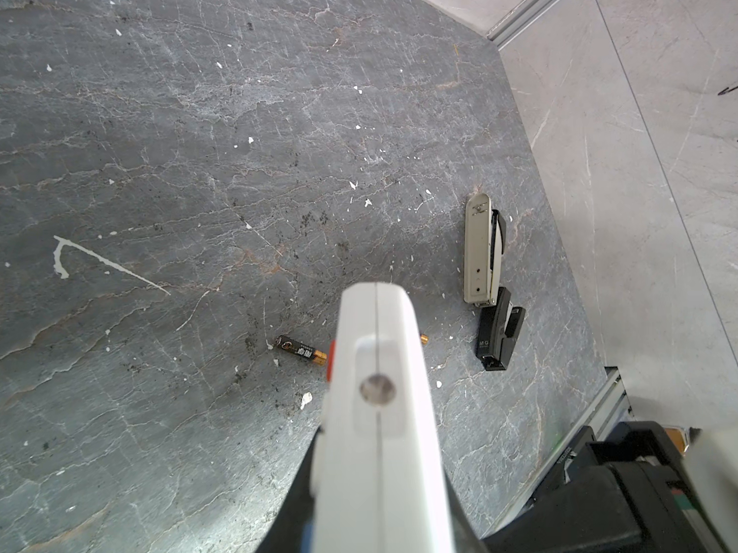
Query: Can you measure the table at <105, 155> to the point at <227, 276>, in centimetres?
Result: 11.1 cm
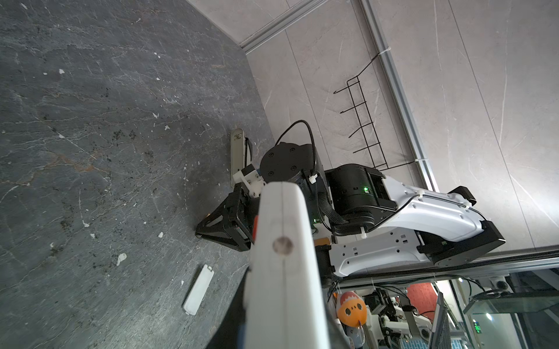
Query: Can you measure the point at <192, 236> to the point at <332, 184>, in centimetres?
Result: 23.7 cm
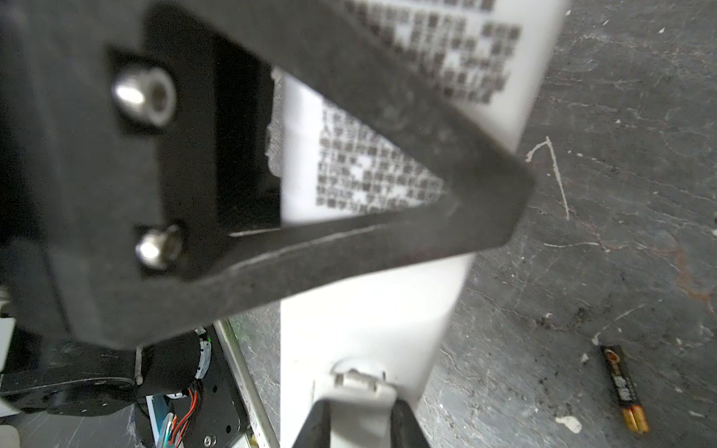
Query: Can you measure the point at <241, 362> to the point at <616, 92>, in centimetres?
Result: 40.4 cm
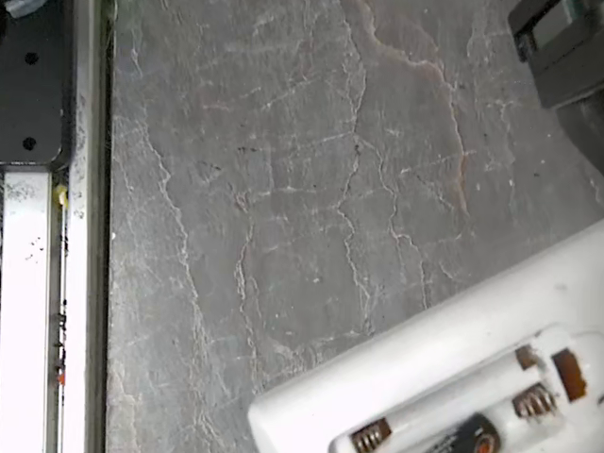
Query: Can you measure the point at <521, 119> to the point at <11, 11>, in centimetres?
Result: 26.2 cm
